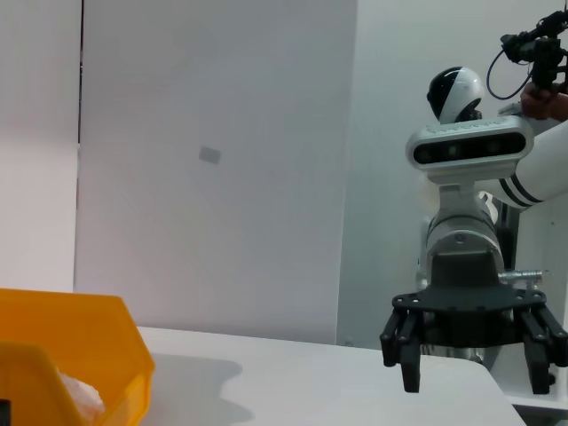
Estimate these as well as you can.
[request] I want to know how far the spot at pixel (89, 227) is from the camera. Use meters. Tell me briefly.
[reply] Depth: 0.832 m.
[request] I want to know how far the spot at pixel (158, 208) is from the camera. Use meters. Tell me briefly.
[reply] Depth: 0.822 m.
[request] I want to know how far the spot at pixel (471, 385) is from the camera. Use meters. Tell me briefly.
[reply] Depth: 0.652 m.
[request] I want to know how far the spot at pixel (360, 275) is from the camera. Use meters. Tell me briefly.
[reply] Depth: 2.574 m.
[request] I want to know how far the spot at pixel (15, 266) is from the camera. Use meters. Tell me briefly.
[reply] Depth: 0.689 m.
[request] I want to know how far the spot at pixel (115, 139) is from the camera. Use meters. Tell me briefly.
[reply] Depth: 0.819 m.
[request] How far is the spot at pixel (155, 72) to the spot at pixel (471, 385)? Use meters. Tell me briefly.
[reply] Looks like 0.606 m.
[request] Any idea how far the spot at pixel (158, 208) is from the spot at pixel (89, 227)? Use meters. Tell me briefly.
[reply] Looks like 0.112 m.
